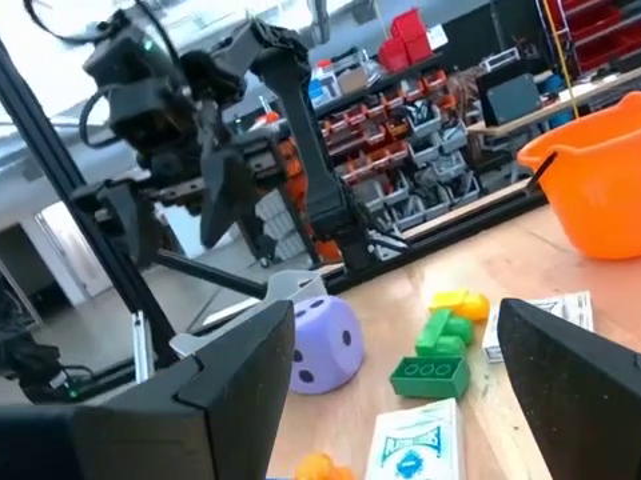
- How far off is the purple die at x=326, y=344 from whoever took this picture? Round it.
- Roughly 44 centimetres.
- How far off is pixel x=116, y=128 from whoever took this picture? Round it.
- Roughly 36 centimetres.
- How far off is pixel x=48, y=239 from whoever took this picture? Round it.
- Roughly 512 centimetres.
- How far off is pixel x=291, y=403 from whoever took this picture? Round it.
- Roughly 47 centimetres.
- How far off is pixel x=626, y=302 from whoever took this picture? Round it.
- Roughly 36 centimetres.
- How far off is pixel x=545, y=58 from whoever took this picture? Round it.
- Roughly 400 centimetres.
